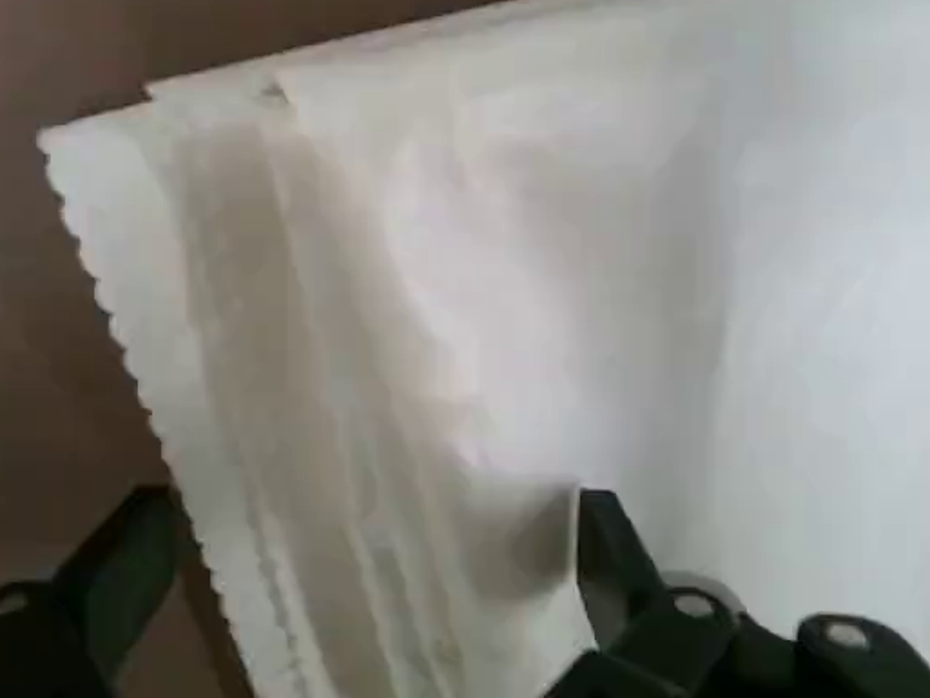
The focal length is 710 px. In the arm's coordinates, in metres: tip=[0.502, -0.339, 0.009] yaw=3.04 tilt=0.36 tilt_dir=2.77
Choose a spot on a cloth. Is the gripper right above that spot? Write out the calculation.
Cloth: at (644, 236)
Spot straight below the gripper: (379, 501)
Gap right in the image ≈ 0.057 m
Gap up in the image ≈ 0.057 m
Image right, in the arm's axes = (cos(yaw), sin(yaw)) = (cos(3.04), sin(3.04)) = (-0.995, 0.101)
Image up, in the arm's axes = (-sin(yaw), cos(yaw)) = (-0.101, -0.995)
Move = gap right × image right + gap up × image up = 0.057 × (-0.995, 0.101) + 0.057 × (-0.101, -0.995) = (-0.062, -0.051) m
Target = tip + move = (0.502, -0.339) + (-0.062, -0.051) = (0.440, -0.390) m
Length of the move = √((-0.062)² + (-0.051)²) = 0.080 m
Lined up (within 0.02 m)? 0.080 ≥ 0.02, so no
